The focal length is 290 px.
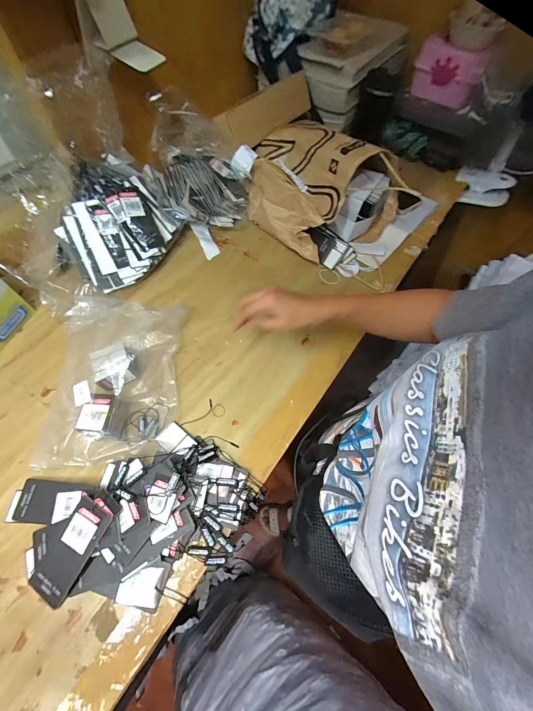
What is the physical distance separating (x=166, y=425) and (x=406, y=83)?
112.3 cm

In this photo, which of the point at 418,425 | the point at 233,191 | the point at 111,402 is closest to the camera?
the point at 418,425

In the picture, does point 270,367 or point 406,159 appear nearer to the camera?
point 270,367

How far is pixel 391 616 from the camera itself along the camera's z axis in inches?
7.65

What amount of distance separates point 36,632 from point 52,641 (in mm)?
21

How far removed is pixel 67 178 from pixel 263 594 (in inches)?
45.16

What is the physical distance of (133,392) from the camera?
453 millimetres

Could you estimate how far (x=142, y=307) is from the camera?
51.9 centimetres

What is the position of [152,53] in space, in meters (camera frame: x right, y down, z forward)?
(-0.189, -0.500, 0.484)

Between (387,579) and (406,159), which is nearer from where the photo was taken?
(387,579)

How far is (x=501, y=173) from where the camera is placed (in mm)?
707

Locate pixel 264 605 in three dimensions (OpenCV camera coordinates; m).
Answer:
(-0.005, 0.695, 0.812)

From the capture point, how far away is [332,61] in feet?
2.111

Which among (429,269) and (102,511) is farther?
(429,269)

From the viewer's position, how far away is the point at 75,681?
12.00 inches

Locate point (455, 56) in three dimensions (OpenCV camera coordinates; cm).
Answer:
(46.4, -73.6, 71.8)

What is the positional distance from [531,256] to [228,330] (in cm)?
85.1

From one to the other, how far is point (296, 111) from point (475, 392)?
31.92 inches

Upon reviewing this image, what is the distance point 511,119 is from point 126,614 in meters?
1.081

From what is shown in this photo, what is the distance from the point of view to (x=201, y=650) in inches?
32.93

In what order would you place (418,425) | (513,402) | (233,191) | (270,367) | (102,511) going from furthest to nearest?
(233,191), (270,367), (102,511), (418,425), (513,402)

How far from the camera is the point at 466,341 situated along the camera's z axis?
9.71 inches

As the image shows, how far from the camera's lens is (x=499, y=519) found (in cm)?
17.1
